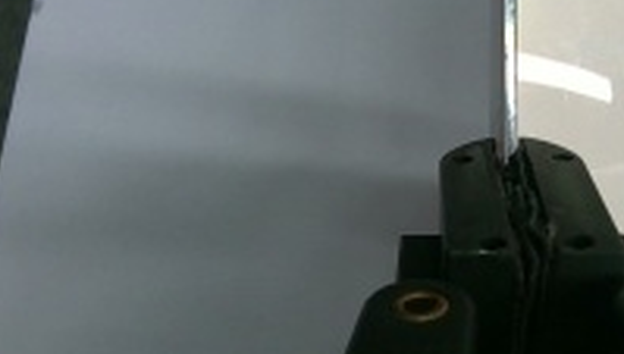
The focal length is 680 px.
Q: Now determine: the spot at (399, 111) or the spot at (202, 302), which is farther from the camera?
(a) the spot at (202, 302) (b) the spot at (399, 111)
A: (b)
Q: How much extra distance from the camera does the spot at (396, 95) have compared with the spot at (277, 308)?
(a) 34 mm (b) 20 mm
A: (a)
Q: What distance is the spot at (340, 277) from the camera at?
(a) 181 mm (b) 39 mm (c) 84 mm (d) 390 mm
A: (a)
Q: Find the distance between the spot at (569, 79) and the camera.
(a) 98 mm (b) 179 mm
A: (b)
